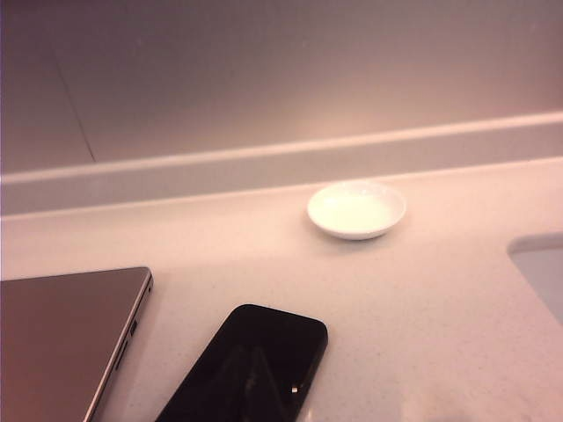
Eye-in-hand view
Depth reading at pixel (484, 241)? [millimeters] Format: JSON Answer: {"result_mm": 384}
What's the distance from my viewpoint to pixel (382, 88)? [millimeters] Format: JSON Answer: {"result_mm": 470}
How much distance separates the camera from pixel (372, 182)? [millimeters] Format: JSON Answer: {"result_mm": 466}
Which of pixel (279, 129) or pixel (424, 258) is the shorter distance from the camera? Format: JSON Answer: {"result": "pixel (424, 258)"}
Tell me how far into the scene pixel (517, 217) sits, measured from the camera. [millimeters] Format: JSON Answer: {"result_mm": 411}
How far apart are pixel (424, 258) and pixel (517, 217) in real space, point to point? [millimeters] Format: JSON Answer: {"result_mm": 122}
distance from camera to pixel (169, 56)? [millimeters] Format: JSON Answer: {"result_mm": 444}
